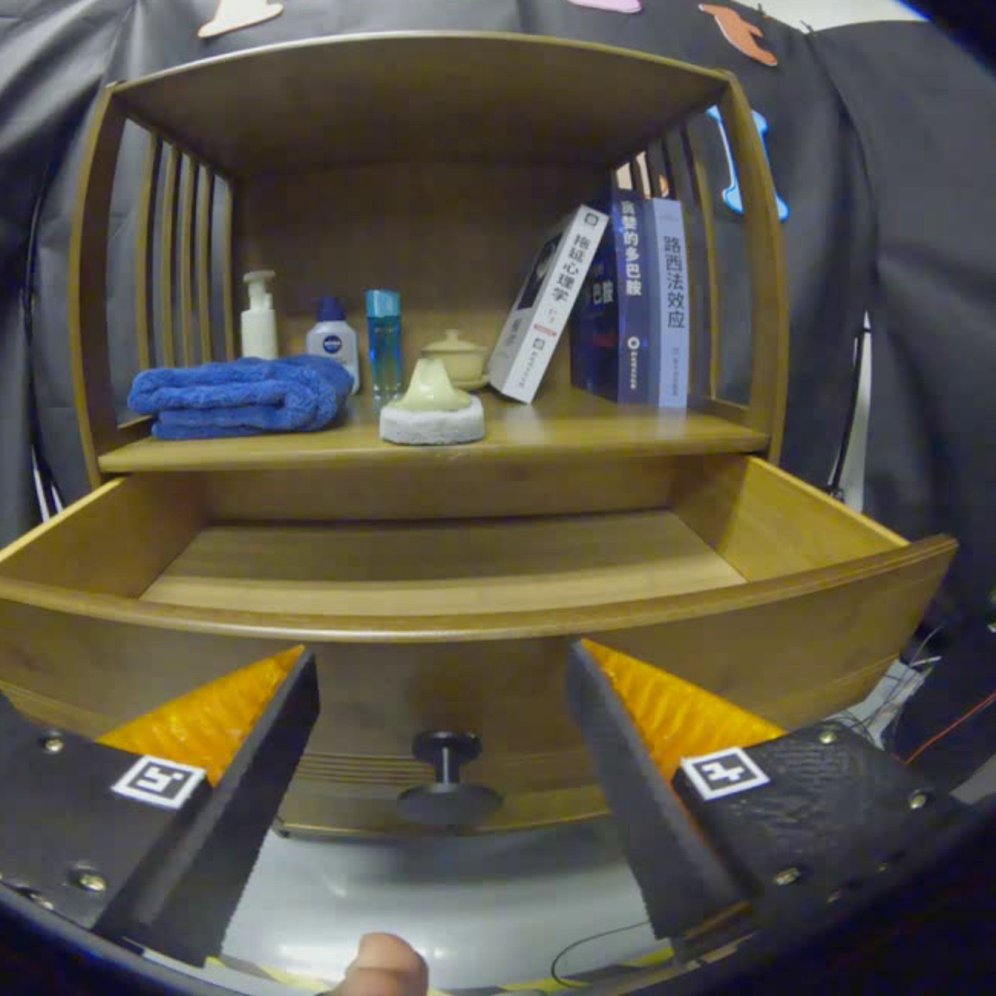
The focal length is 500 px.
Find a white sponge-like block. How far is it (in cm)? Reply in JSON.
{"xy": [409, 426], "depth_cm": 33.2}
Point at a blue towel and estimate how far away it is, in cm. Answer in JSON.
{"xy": [253, 396], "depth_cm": 36.3}
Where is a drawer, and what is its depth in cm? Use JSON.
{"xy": [688, 556], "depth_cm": 39.2}
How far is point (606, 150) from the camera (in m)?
0.502
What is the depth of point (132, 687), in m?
0.152
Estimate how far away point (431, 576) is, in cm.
38.6
